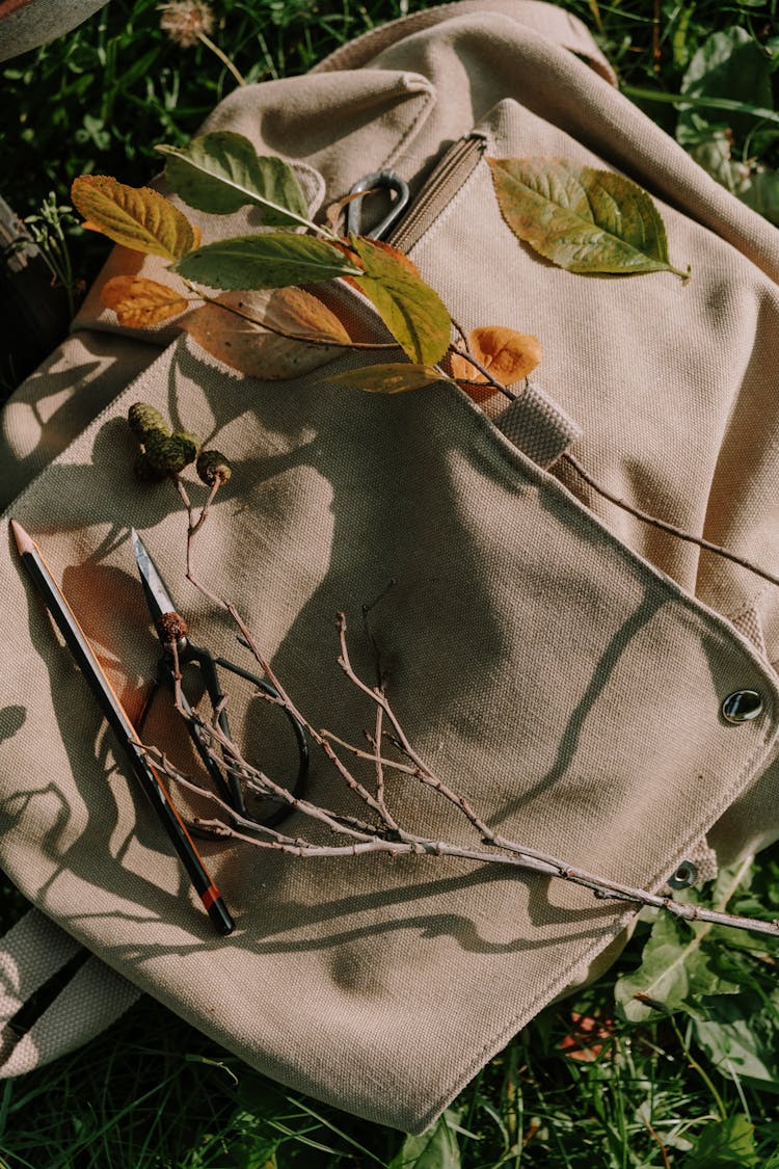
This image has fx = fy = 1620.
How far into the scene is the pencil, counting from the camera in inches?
Looks like 23.7 inches.
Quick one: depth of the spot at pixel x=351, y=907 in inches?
Around 24.1 inches.
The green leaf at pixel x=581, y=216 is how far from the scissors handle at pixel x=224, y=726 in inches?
Around 9.3 inches, point to point.
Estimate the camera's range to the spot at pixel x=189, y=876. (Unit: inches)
The camera is 24.3 inches from the spot at pixel x=189, y=876.
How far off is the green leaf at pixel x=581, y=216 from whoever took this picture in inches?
About 24.0 inches.
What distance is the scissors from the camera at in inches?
Somewhere near 24.1 inches.
